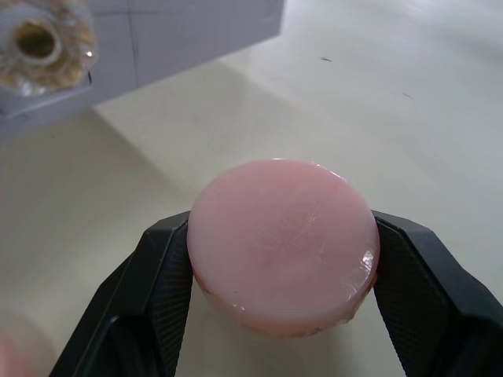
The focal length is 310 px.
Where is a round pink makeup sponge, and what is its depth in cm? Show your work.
Pixel: (284, 236)
Edge pixels: (188, 247), (379, 247)
Span in the image = 379 - 188 = 191 px
Actual span ≈ 5.0 cm
Depth = focal length * actual span / span in the image = 310 * 5.0 / 191 = 8.1 cm
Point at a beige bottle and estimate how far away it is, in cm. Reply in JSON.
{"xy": [28, 21], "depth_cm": 5.9}
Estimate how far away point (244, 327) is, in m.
0.07
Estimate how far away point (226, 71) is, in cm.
20.0
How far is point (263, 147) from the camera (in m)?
0.15
